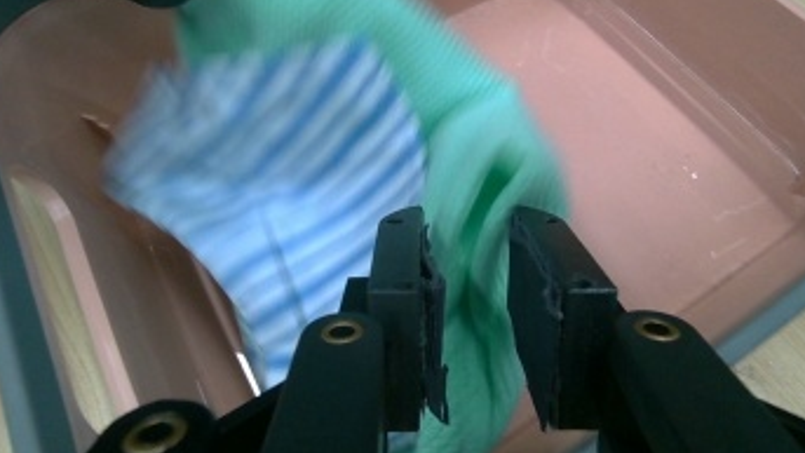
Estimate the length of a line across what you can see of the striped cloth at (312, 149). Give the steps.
True span ≈ 6.4 cm
Endpoints: (189, 248), (393, 85)
Span in the image = √((393 - 189)² + (248 - 85)²) = 261 px
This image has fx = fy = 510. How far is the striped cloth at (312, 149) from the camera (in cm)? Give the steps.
Depth = focal length × true span / span in the image = 510 × 6.4 / 261 = 12.5 cm
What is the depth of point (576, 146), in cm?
22.4
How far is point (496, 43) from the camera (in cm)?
25.3
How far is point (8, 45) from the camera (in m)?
0.150
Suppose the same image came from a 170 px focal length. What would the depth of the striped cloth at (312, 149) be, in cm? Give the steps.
Depth = focal length × true span / span in the image = 170 × 6.4 / 261 = 4.2 cm
